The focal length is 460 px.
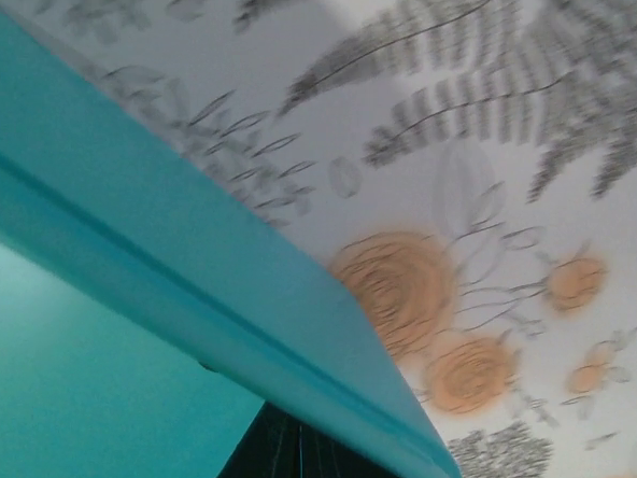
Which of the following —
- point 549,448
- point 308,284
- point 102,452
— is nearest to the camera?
point 308,284

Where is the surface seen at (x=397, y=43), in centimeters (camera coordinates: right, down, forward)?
(1.6, -4.0, 9.6)

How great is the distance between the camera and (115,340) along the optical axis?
0.105m

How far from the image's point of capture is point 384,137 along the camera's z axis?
0.103 metres

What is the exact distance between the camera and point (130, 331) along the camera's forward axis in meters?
0.105

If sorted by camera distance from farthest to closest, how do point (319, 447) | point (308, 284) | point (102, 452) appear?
point (102, 452)
point (308, 284)
point (319, 447)

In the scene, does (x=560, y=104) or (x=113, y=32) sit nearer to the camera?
(x=113, y=32)

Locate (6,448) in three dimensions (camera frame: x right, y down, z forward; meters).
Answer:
(-0.077, 0.052, 0.110)

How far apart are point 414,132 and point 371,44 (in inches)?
0.84

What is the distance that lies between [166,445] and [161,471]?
0.40 inches

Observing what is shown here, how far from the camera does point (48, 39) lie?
0.081 metres

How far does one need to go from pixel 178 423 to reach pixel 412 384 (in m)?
0.066

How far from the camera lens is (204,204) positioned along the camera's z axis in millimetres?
82

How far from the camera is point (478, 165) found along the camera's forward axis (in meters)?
0.111

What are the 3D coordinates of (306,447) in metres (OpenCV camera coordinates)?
(-0.002, 0.032, 0.070)

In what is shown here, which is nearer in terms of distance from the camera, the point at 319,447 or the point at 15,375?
the point at 319,447

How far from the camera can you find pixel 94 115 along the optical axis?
0.075 meters

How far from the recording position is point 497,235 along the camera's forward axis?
120 millimetres

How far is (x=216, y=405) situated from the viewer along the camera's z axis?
0.388ft

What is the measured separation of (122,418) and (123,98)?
3.08 inches

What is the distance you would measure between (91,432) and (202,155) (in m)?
0.077

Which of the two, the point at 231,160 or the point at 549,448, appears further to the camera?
the point at 549,448

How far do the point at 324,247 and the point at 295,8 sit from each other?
0.167 feet
